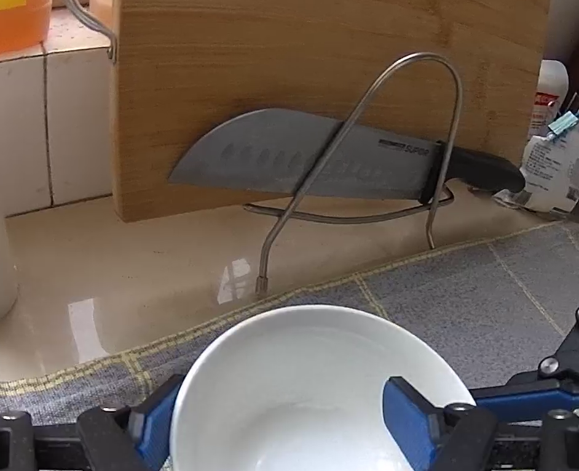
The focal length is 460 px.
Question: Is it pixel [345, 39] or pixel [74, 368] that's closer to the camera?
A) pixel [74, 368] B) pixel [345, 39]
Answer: A

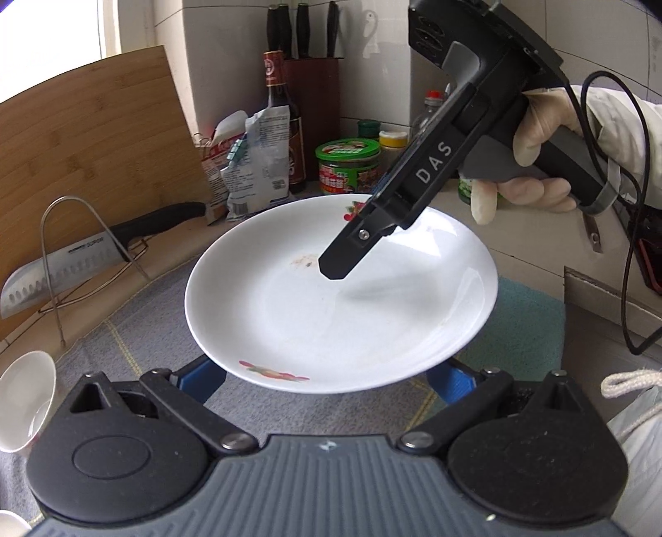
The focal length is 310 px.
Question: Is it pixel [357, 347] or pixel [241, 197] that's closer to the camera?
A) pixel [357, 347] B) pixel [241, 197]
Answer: A

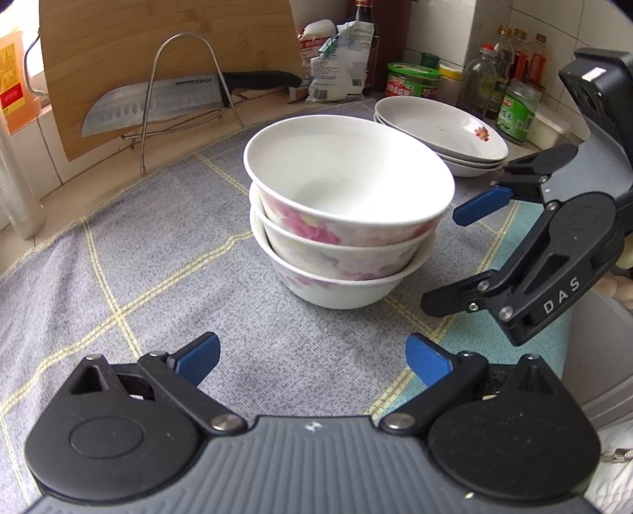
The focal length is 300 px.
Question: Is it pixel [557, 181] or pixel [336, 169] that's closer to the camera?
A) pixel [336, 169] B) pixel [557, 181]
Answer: B

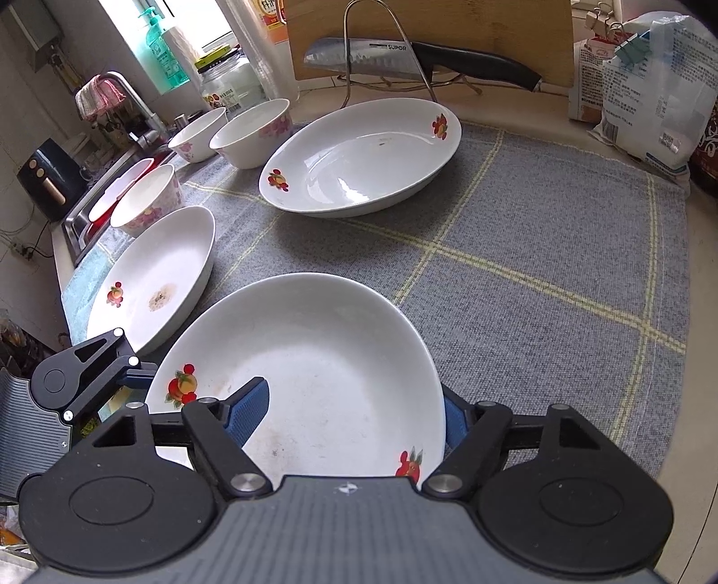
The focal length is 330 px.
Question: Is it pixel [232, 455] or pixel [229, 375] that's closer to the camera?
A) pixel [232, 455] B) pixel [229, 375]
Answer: A

